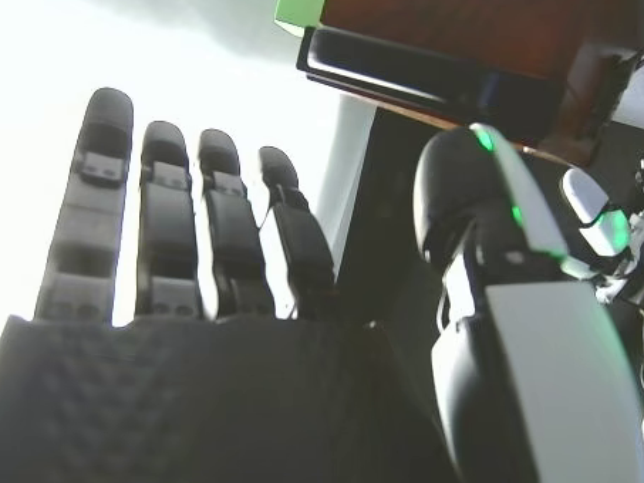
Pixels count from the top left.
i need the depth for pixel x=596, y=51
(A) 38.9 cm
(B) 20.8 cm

B

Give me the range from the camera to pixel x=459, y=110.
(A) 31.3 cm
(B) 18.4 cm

B

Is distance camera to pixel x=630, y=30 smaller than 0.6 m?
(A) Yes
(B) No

A

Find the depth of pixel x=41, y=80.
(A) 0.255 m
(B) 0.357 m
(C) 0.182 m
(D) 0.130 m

B

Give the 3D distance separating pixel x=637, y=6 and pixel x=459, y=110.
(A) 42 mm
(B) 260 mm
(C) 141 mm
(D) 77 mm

C

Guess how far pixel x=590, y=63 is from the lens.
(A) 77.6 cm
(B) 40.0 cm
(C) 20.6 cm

C

